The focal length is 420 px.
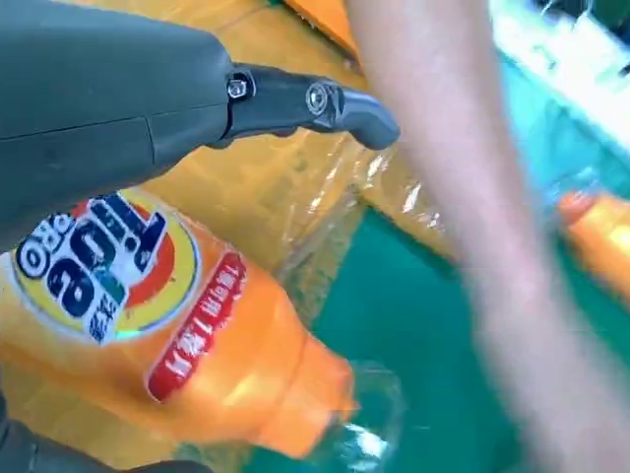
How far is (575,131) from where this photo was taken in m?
0.635

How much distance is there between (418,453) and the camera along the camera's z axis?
0.873 feet

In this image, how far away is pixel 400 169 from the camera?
392mm

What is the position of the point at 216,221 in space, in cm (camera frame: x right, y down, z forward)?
(-6.5, -1.0, 27.3)

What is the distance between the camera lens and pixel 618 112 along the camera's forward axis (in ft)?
2.245

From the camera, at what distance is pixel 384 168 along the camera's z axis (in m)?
0.384

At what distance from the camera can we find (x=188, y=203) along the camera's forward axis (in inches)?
10.62

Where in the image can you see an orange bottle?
[156,336]

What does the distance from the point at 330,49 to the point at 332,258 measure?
0.237 metres

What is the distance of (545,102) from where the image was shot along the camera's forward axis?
63.2 centimetres

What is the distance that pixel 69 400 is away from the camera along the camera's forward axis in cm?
18.3

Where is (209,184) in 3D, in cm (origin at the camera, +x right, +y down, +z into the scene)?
(-7.3, -3.5, 28.5)

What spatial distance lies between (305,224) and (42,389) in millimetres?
191
